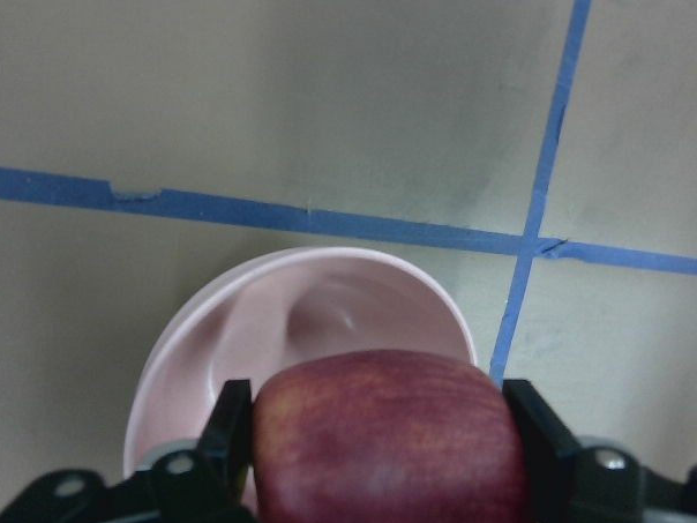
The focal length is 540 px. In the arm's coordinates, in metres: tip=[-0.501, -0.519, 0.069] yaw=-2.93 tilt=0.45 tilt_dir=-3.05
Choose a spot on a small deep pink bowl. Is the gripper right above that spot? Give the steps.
Small deep pink bowl: pixel (293, 306)
Spot straight below the gripper: (376, 406)
Error right in the picture ≈ 0.000 m
Error up in the picture ≈ 0.011 m
Picture right, in the arm's axes = (cos(yaw), sin(yaw)) = (cos(-2.93), sin(-2.93)) = (-0.978, -0.210)
Picture up, in the arm's axes = (-sin(yaw), cos(yaw)) = (0.210, -0.978)
Move = error right * picture right + error up * picture up = 0.000 * (-0.978, -0.210) + 0.011 * (0.210, -0.978) = (0.002, -0.011) m
New position = tip + move = (-0.501, -0.519) + (0.002, -0.011) = (-0.499, -0.530) m
Distance to move = sqrt(0.002^2 + (-0.011)^2) = 0.011 m
Lined up (within 0.02 m)? 0.011 < 0.02, so yes
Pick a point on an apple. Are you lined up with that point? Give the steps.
Apple: pixel (388, 450)
Spot straight below the gripper: (376, 406)
Error right in the picture ≈ -0.017 m, after correcting for the viewing angle (in raw pixels, the point is right of the landing spot)
Error up in the picture ≈ 0.011 m, after correcting for the viewing angle (in raw pixels, the point is below the landing spot)
Picture right, in the arm's axes = (cos(yaw), sin(yaw)) = (cos(-2.93), sin(-2.93)) = (-0.978, -0.210)
Picture up, in the arm's axes = (-sin(yaw), cos(yaw)) = (0.210, -0.978)
Move = error right * picture right + error up * picture up = -0.017 * (-0.978, -0.210) + 0.011 * (0.210, -0.978) = (0.019, -0.007) m
New position = tip + move = (-0.501, -0.519) + (0.019, -0.007) = (-0.482, -0.526) m
Distance to move = sqrt(0.019^2 + (-0.007)^2) = 0.02025 m
Lined up (within 0.02 m)? 0.02025 >= 0.02, so no
